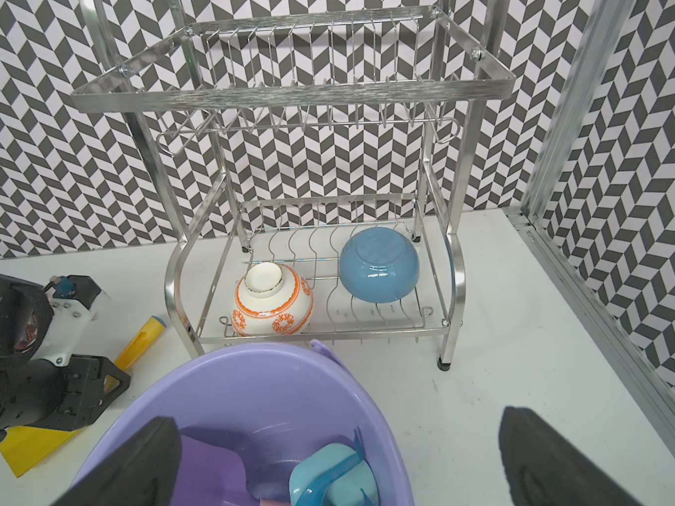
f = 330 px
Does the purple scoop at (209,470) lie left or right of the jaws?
left
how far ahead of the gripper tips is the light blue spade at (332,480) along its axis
~8.8 centimetres
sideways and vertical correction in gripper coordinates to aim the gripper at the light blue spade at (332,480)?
0.7 centimetres to the right and 18.2 centimetres down
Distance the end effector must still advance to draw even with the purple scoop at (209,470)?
~9.8 centimetres
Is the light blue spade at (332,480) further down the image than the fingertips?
yes
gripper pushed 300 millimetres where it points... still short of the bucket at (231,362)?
no
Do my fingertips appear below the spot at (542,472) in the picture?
no
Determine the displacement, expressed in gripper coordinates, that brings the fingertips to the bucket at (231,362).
7.3 centimetres to the left, 11.5 centimetres down and 13.3 centimetres forward
